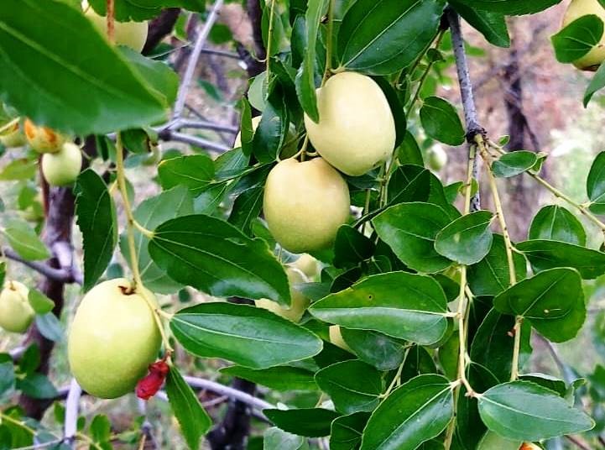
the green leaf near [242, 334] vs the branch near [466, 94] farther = The branch.
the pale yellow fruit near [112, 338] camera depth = 324 mm.
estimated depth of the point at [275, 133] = 352 mm.
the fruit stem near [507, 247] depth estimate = 341 mm.
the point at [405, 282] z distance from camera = 327 mm.
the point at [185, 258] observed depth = 327 mm.
